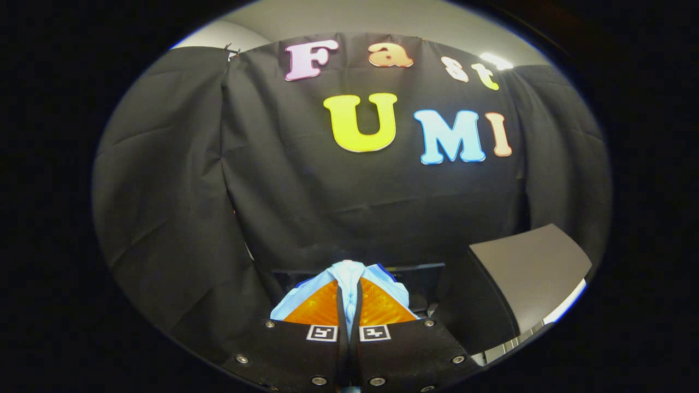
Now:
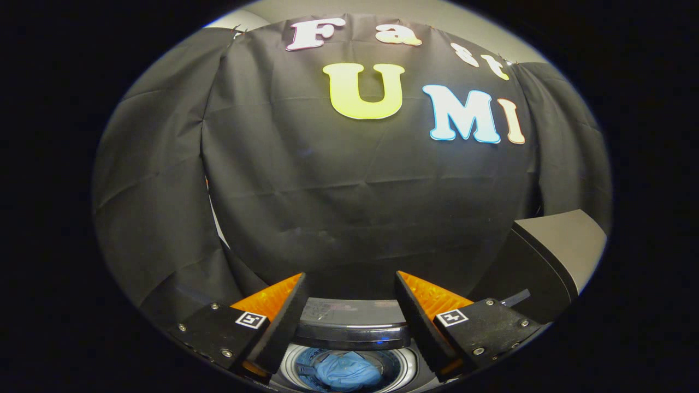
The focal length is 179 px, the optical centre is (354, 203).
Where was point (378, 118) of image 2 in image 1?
[375, 149]
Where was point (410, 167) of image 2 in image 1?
[401, 185]
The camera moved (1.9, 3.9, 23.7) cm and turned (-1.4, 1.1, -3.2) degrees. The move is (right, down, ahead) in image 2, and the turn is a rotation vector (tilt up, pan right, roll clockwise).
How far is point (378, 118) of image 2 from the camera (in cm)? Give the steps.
Same point in image 1: (375, 149)
Lens distortion: too large to triangulate
Depth ≈ 52.1 cm
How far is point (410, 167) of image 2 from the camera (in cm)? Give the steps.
Same point in image 1: (401, 185)
Lens distortion: too large to triangulate
Depth ≈ 57.6 cm
